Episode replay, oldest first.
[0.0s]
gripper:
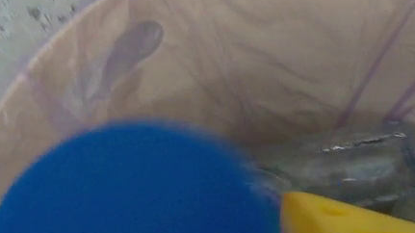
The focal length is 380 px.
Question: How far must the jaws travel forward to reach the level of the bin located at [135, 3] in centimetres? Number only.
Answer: 13.1

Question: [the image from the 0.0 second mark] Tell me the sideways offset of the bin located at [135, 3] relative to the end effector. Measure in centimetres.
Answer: left: 1.1

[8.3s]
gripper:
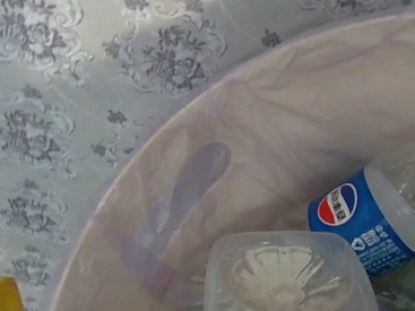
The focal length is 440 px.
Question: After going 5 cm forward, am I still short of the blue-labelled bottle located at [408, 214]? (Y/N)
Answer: Y

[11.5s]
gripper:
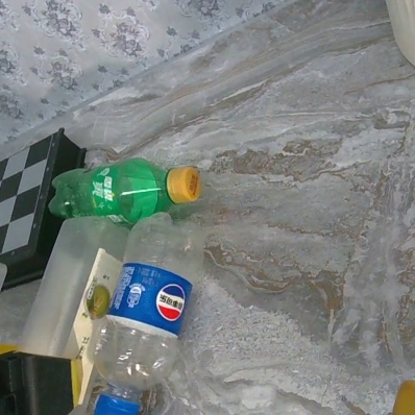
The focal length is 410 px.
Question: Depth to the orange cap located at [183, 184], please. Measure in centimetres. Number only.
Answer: 33.9

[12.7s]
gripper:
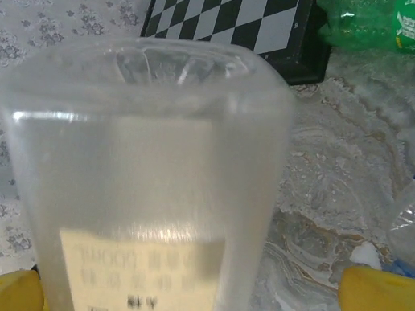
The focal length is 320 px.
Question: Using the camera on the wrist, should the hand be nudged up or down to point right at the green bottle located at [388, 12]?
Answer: up

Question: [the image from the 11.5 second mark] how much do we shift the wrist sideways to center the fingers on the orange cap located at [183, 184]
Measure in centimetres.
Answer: left: 0.5

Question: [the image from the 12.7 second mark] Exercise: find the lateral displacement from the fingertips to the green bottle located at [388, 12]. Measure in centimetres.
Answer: right: 13.0

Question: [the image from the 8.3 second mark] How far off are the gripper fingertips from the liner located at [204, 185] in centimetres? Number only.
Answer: 16.3

